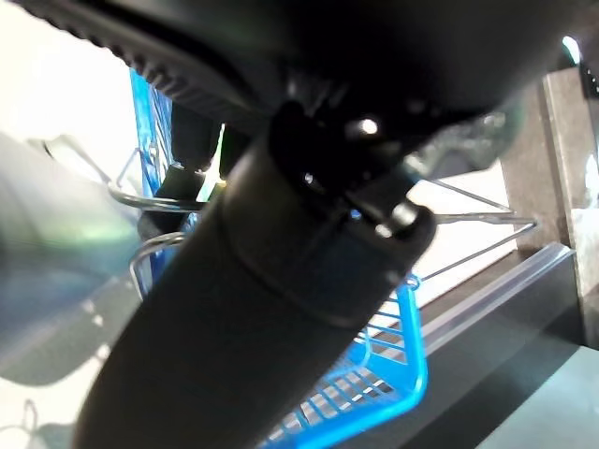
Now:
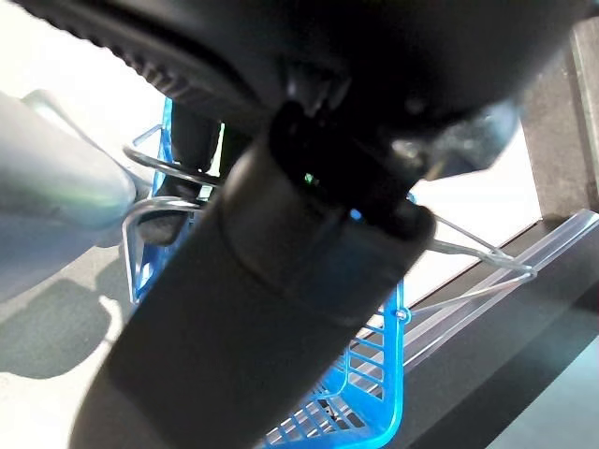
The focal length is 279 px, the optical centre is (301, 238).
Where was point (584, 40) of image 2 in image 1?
[557, 90]
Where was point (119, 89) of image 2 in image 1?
[130, 115]
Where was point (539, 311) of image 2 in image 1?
[512, 335]
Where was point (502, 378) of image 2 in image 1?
[476, 399]
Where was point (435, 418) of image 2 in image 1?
[413, 436]
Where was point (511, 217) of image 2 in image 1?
[489, 245]
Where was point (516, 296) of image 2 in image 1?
[490, 321]
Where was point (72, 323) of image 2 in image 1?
[69, 334]
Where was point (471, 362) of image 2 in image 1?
[447, 383]
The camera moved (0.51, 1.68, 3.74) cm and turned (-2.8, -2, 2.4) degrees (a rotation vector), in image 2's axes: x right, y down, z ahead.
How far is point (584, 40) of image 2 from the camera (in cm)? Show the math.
Match in image 1: (557, 90)
Lens distortion: too large to triangulate
Depth ≈ 60.8 cm
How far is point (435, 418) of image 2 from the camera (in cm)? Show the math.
Match in image 1: (413, 436)
Lens distortion: small
Corrected for the turn = (413, 436) rotated by (2.8, 2, -2.4) degrees = (428, 414)
Disparity in x = 428 - 435 = -7 px, too small to triangulate
Depth ≈ 53.5 cm
